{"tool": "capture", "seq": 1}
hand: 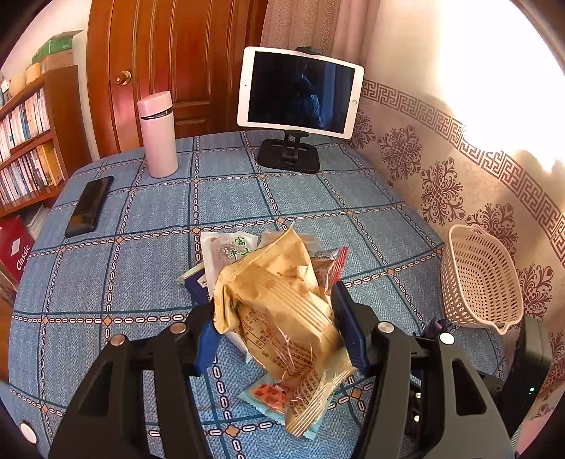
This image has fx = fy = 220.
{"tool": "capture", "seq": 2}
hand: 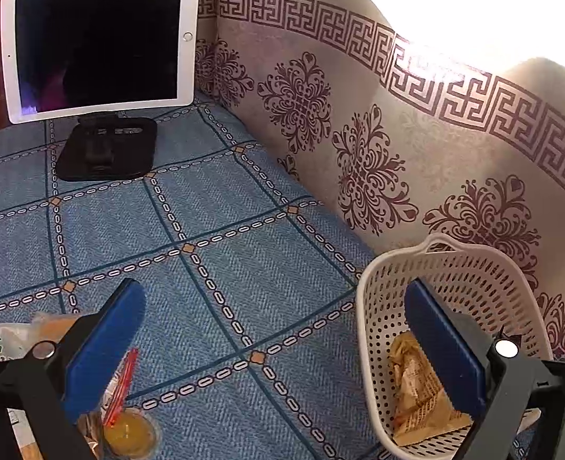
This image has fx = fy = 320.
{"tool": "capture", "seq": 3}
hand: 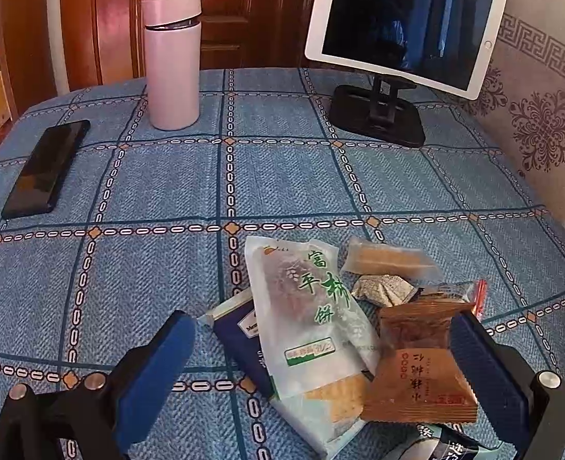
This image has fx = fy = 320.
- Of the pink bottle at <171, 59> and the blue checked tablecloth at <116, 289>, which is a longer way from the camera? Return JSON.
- {"answer": "pink bottle"}
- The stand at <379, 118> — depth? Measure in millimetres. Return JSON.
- {"answer_mm": 384}
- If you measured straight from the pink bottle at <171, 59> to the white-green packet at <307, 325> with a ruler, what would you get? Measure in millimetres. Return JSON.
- {"answer_mm": 295}
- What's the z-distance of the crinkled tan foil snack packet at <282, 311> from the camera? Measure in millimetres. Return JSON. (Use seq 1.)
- {"answer_mm": 89}
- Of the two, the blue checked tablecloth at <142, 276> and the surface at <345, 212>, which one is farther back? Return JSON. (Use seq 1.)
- {"answer": "surface at <345, 212>"}
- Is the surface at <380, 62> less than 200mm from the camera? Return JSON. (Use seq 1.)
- {"answer": false}
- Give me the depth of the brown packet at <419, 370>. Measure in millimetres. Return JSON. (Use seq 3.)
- {"answer_mm": 152}
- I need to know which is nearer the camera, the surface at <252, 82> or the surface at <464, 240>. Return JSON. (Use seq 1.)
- {"answer": "surface at <464, 240>"}
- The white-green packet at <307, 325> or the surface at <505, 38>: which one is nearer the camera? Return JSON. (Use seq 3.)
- {"answer": "white-green packet at <307, 325>"}
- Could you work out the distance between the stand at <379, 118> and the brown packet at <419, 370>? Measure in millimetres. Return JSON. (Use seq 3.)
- {"answer_mm": 327}
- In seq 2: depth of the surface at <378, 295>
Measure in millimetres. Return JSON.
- {"answer_mm": 263}
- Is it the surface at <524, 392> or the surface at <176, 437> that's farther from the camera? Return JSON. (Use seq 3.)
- {"answer": "surface at <176, 437>"}
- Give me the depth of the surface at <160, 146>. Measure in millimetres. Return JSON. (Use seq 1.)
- {"answer_mm": 333}
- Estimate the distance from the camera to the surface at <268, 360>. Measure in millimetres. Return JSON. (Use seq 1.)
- {"answer_mm": 97}
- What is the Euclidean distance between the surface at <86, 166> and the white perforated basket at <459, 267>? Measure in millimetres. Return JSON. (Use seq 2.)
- {"answer_mm": 433}
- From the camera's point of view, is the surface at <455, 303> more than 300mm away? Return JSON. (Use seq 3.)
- {"answer": false}
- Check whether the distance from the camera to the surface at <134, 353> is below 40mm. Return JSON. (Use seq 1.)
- {"answer": false}
